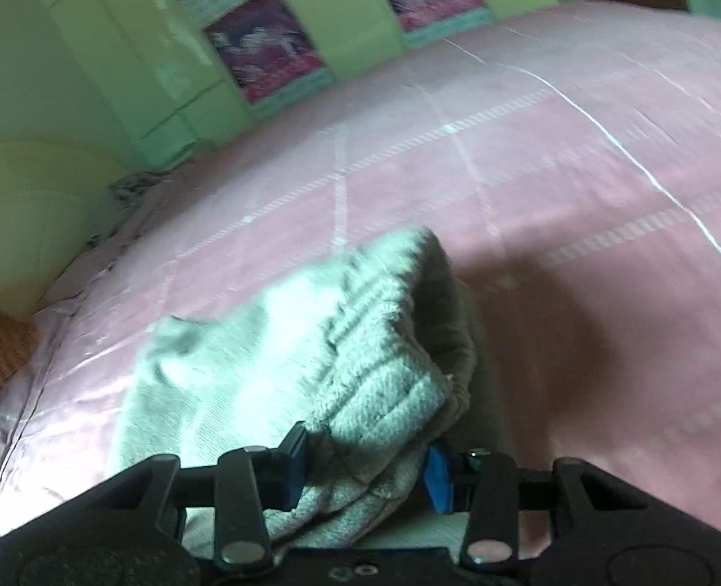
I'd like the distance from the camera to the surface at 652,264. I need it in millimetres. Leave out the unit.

221

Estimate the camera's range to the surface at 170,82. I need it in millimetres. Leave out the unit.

1612

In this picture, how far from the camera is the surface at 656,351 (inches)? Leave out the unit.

7.1

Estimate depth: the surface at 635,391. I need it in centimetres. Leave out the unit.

17.4

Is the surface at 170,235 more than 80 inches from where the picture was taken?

no

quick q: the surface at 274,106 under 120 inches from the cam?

yes

